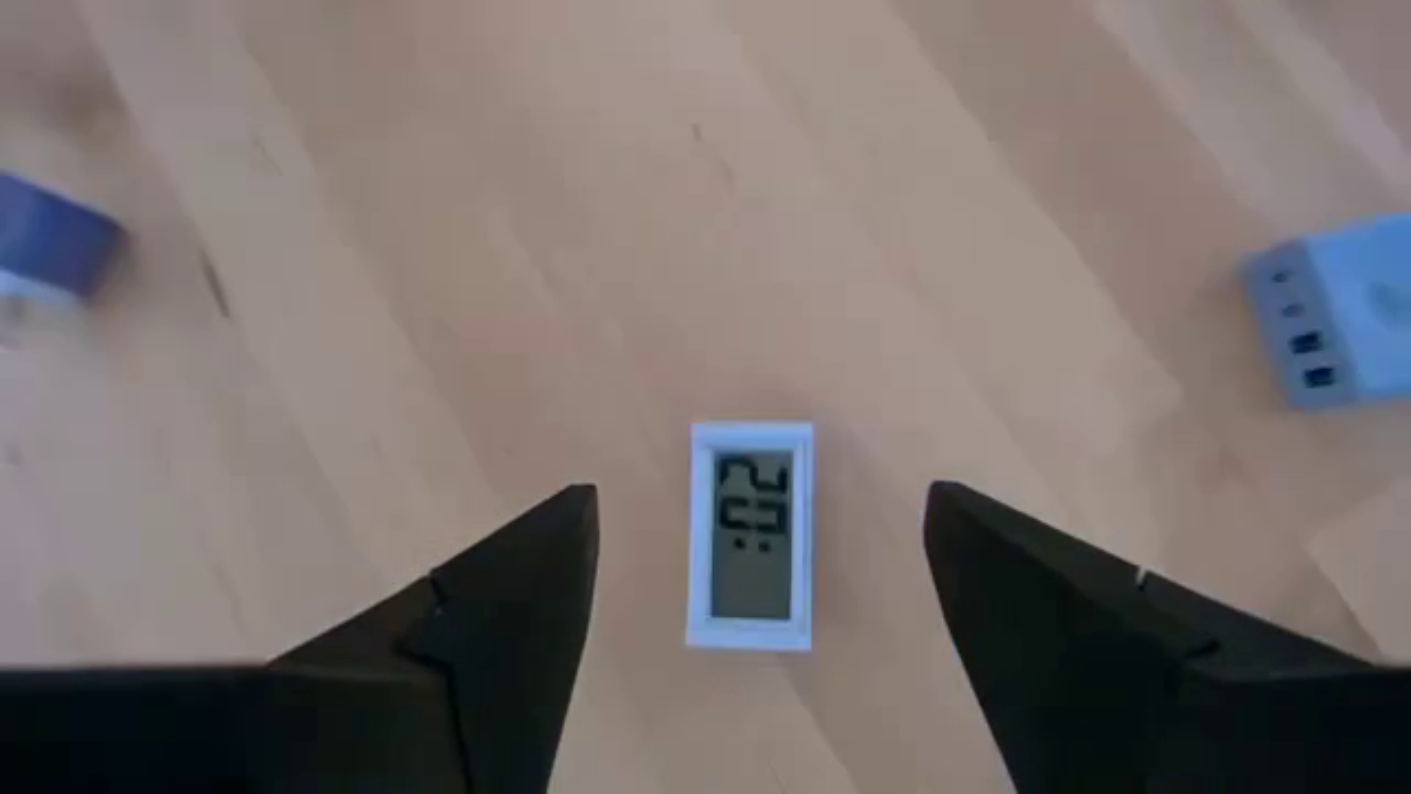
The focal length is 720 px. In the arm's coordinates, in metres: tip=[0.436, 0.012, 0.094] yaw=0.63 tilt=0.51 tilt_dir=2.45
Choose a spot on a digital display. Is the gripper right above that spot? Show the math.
Digital display: pixel (752, 537)
Where the gripper would land: (785, 503)
Error right in the picture ≈ -0.009 m
Error up in the picture ≈ -0.009 m
Picture right, in the arm's axes = (cos(yaw), sin(yaw)) = (cos(0.63), sin(0.63)) = (0.808, 0.589)
Picture up, in the arm's axes = (-sin(yaw), cos(yaw)) = (-0.589, 0.808)
Move = error right * picture right + error up * picture up = -0.009 * (0.808, 0.589) + (-0.009) * (-0.589, 0.808) = (-0.002, -0.013) m
Target = tip + move = (0.436, 0.012) + (-0.002, -0.013) = (0.434, -0.001) m
Length of the move = sqrt((-0.002)^2 + (-0.013)^2) = 0.013 m
Lined up (within 0.02 m)? 0.013 < 0.02, so yes
